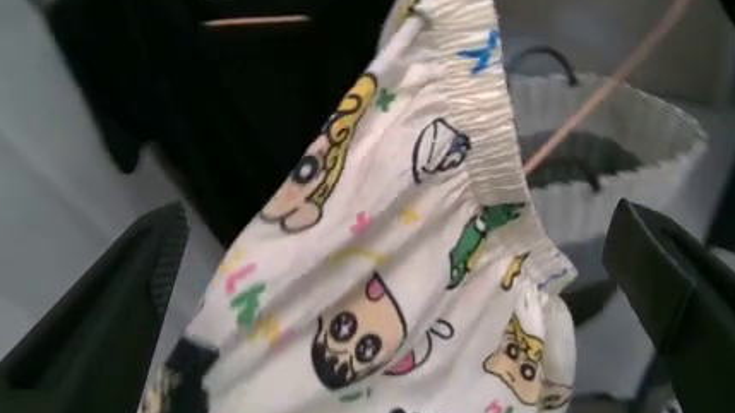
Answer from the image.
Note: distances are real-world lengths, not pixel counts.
Could you work out the distance between the spot at 622,38 and the spot at 727,88?
roughly 31.3 cm
Could you work out the distance between the spot at 602,408 and the spot at 17,232?
roughly 91.0 cm
Could you work out the distance between the spot at 103,206 and the spot at 245,93?
roughly 35.2 cm
Work out whether the spot at 103,206 or the spot at 622,38 is the more distant one.
My answer is the spot at 622,38.
is the spot at 727,88 more distant from the lens than the spot at 204,81
Yes.
Work out how far the spot at 245,93 is from the camera's viewpoint.
It's about 67.5 cm away.
distance camera the spot at 602,408
Looks like 85.9 cm.
Quick one: depth of the spot at 17,232?
Roughly 77.0 cm from the viewpoint.
